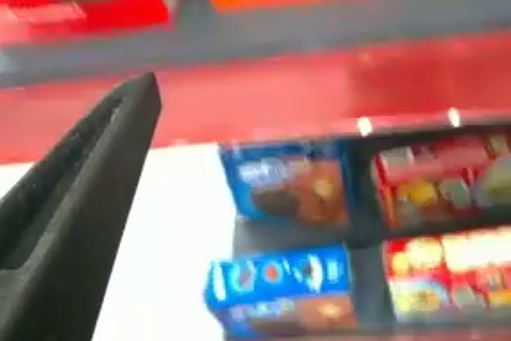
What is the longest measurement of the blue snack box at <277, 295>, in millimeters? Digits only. 134
